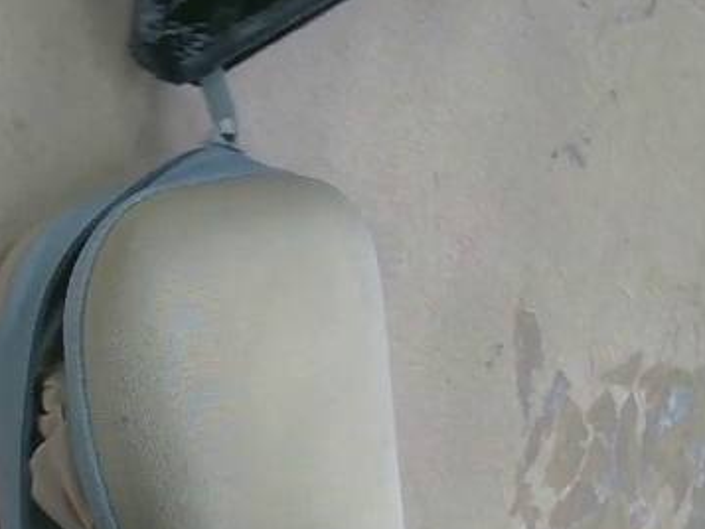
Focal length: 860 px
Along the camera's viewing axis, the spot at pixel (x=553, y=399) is 27.8 cm out.
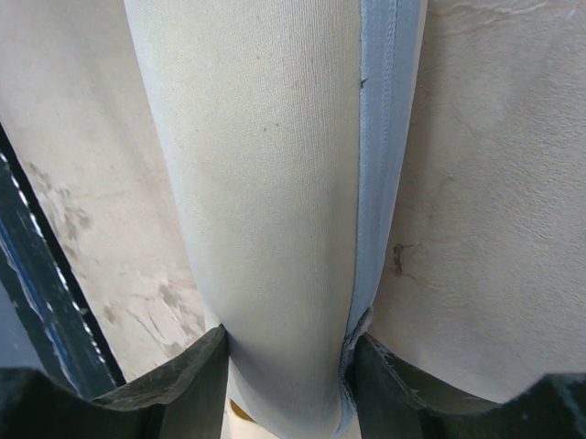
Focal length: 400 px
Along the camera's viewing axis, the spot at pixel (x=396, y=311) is 15.5 cm out.
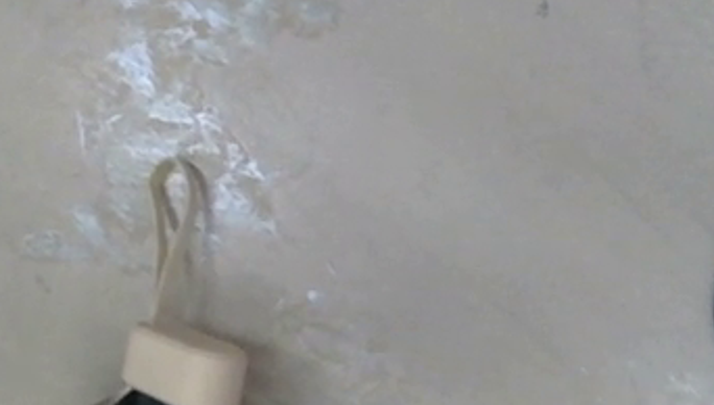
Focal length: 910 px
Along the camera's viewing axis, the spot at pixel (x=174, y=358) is 32.5 cm out.
